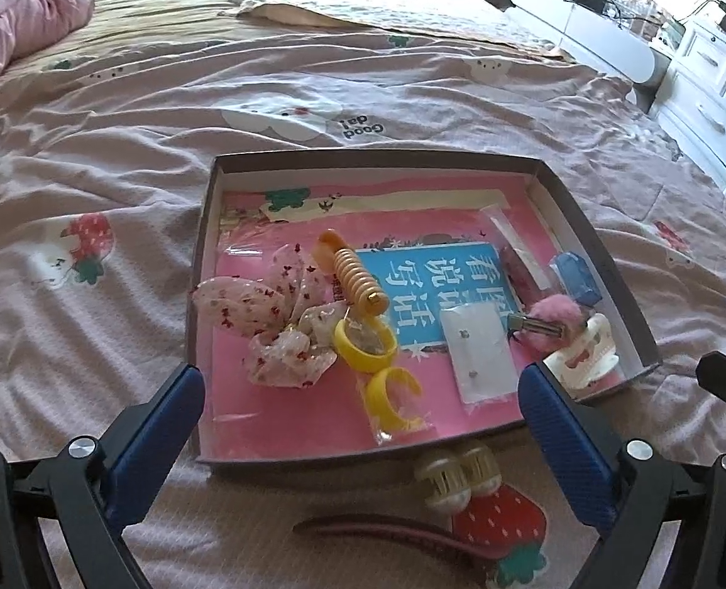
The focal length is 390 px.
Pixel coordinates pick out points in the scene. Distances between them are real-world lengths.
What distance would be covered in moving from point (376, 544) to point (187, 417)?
130 mm

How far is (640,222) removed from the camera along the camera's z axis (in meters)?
0.360

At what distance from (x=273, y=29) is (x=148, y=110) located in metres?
0.369

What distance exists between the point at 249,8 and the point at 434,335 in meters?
0.762

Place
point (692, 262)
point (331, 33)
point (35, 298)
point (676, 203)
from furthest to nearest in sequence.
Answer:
point (331, 33)
point (676, 203)
point (692, 262)
point (35, 298)

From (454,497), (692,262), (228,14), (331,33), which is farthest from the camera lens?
(228,14)

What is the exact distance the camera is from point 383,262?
11.02 inches

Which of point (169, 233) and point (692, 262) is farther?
point (692, 262)

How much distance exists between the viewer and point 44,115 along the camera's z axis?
34.1 cm

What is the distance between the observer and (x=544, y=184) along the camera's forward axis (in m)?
0.334

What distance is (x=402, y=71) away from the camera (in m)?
0.487

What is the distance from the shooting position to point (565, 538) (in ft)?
0.573

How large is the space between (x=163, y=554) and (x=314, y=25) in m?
0.782

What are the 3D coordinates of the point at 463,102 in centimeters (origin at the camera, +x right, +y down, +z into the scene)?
(13.4, -25.0, 45.4)

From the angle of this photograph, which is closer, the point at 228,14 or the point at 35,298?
the point at 35,298

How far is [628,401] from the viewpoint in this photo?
232mm

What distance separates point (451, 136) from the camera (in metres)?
0.402

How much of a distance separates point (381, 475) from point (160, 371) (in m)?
0.142

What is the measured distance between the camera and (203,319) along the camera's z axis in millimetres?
212

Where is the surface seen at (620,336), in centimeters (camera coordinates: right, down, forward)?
(20.2, 3.7, 25.6)

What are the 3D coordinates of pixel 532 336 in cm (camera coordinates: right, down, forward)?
(11.3, 3.0, 24.1)

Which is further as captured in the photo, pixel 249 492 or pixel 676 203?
pixel 676 203

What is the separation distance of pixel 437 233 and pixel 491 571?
0.247 m
